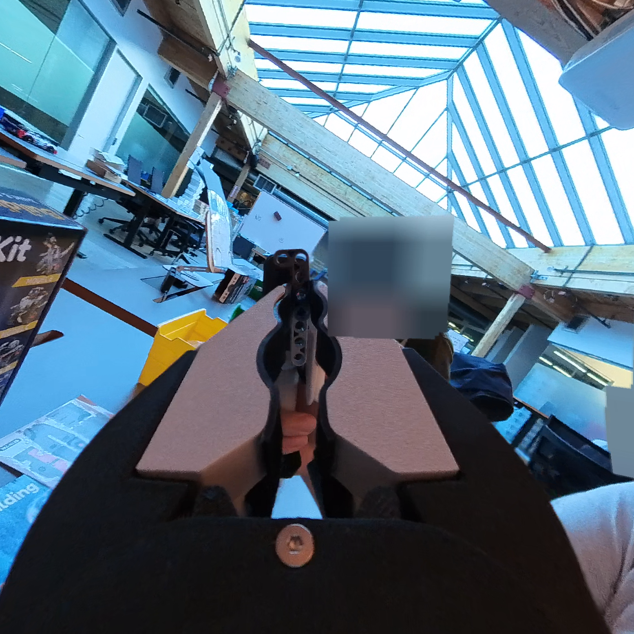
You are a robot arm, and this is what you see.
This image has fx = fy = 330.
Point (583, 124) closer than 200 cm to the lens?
No
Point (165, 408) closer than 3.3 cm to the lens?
No
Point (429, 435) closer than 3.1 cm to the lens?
No
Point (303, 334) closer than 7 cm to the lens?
No
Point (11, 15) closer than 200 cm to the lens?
No
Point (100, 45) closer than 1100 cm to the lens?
Yes
